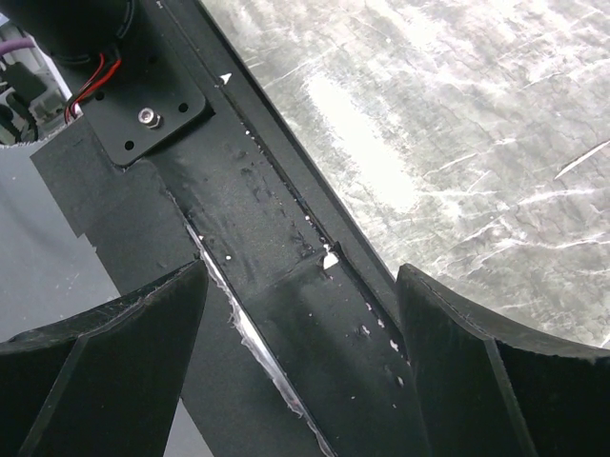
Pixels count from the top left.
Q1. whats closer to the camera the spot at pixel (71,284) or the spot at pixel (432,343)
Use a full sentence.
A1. Looking at the spot at pixel (71,284) and the spot at pixel (432,343), the camera sits closer to the spot at pixel (432,343).

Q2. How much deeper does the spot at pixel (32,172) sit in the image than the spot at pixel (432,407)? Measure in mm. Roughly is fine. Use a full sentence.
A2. In this image, the spot at pixel (32,172) is behind the spot at pixel (432,407) by roughly 136 millimeters.

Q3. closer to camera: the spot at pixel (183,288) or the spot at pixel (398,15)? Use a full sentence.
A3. Of the spot at pixel (183,288) and the spot at pixel (398,15), the shallower in depth is the spot at pixel (183,288).

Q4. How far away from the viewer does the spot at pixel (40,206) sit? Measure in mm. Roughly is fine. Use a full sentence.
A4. The range from the camera to the spot at pixel (40,206) is 235 millimeters.

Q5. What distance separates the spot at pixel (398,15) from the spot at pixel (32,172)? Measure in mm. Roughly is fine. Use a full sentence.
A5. The Euclidean distance from the spot at pixel (398,15) to the spot at pixel (32,172) measures 253 millimeters.

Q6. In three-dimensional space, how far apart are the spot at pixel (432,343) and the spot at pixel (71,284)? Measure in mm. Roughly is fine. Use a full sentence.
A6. The spot at pixel (71,284) lies at a distance from the spot at pixel (432,343) of about 217 millimeters.

